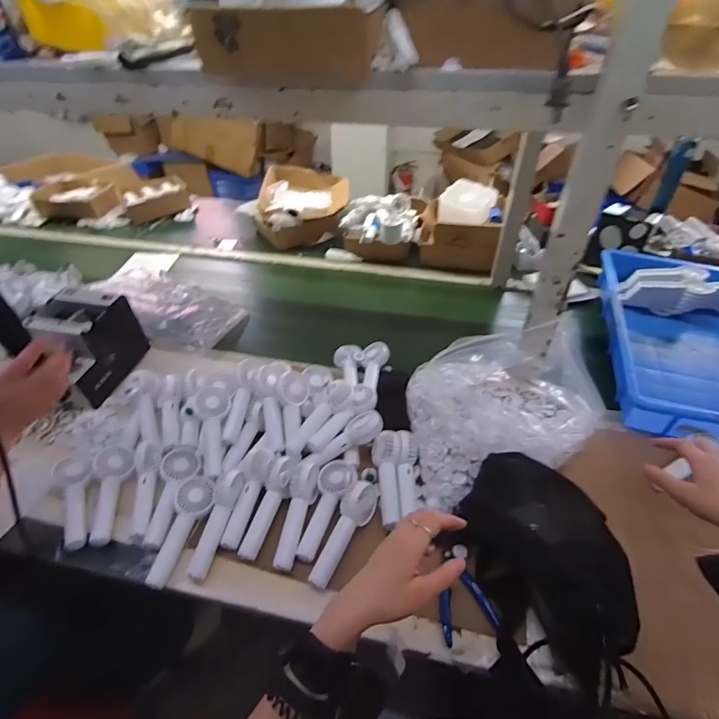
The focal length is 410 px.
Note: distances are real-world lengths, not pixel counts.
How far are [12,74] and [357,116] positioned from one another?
0.52m

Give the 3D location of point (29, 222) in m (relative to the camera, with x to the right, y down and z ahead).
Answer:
(-1.084, -0.452, 1.347)

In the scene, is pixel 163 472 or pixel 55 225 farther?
pixel 55 225

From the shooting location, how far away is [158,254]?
1.23m

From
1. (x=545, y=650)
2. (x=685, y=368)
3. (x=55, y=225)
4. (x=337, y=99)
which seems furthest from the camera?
(x=55, y=225)

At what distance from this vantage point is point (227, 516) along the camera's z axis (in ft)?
1.86

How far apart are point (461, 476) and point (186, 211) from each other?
1322mm

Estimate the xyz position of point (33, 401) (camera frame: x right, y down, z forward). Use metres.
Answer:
(-0.435, 0.056, 0.546)

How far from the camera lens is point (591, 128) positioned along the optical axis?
46.8 centimetres

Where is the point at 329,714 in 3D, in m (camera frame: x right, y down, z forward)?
(-0.026, 0.304, 0.351)

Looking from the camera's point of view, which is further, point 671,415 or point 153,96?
point 671,415

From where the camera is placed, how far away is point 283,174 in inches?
51.51

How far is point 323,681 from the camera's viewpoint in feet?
1.17

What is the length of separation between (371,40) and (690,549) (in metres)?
0.74

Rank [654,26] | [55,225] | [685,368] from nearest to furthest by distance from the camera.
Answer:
[654,26]
[685,368]
[55,225]

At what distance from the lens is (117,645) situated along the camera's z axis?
0.87 metres

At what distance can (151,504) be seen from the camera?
59.0 cm

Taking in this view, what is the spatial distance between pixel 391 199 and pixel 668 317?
0.75 m

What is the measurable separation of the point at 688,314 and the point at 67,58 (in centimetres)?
128.7

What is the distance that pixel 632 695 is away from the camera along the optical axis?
1.457ft

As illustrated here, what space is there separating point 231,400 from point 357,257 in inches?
25.29

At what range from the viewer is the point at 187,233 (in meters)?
1.42

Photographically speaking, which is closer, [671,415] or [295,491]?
[295,491]
